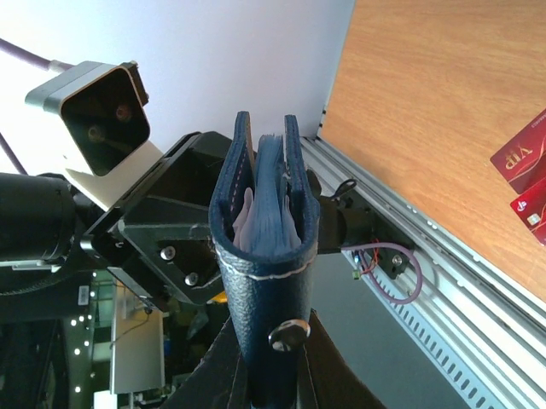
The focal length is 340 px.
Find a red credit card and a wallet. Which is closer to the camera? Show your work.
Red credit card: at (520, 161), depth ≈ 35.0 cm
Wallet: at (264, 210), depth ≈ 6.5 cm
Comparison: 6.5 < 35.0
Answer: wallet
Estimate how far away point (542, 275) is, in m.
0.333
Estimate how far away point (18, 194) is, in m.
0.200
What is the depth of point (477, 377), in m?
0.391
